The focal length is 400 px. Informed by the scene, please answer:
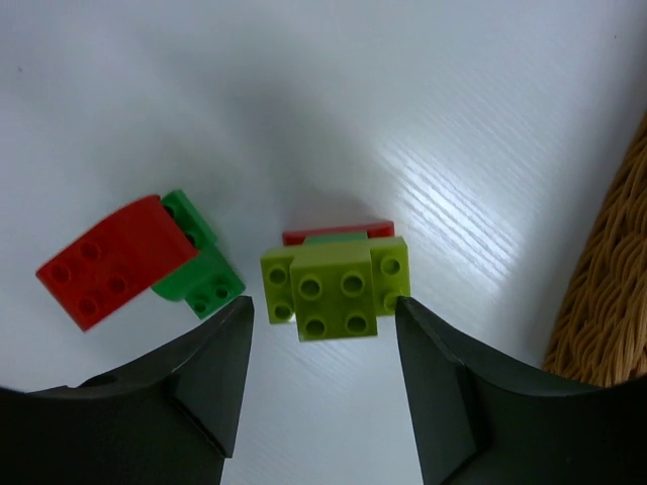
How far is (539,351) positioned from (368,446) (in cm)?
12.1

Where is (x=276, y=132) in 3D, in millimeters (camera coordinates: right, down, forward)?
(-29, -61, 212)

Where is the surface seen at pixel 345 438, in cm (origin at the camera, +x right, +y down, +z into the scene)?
(0.9, 12.2, 25.4)

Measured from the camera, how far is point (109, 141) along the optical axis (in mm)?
217

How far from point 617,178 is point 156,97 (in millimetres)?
247

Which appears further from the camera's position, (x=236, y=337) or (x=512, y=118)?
(x=512, y=118)

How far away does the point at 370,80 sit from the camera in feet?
0.667

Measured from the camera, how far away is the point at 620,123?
0.202 meters

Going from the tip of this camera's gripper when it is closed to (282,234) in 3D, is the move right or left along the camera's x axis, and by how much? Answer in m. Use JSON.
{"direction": "left", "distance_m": 0.024}

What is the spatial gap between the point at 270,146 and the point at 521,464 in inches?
7.38

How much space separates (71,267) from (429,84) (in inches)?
7.24

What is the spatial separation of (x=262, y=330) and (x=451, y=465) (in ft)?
0.553

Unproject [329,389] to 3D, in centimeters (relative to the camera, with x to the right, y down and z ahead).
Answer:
(-0.1, 8.8, 24.6)

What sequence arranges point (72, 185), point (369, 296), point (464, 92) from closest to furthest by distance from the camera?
point (369, 296) < point (464, 92) < point (72, 185)

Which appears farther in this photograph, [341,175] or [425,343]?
[341,175]

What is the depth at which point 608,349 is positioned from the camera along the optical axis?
17.7 centimetres

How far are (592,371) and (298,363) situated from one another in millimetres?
154

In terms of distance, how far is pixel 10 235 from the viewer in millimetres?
233

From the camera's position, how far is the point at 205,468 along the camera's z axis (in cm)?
9.2

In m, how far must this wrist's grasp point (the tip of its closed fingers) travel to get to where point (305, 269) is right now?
0.015

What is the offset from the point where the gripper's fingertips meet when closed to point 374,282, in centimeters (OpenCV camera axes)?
(2.1, -0.7, 1.7)

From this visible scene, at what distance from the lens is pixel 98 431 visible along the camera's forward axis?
51 mm

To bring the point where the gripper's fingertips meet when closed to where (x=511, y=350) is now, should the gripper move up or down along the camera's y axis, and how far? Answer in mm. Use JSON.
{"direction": "down", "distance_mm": 39}

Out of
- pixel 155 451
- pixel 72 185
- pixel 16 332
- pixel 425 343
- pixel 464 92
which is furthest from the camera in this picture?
pixel 16 332

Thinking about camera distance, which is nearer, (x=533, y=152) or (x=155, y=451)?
(x=155, y=451)

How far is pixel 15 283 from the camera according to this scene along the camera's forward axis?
9.44 inches

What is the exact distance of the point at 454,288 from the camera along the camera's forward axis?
0.227 m
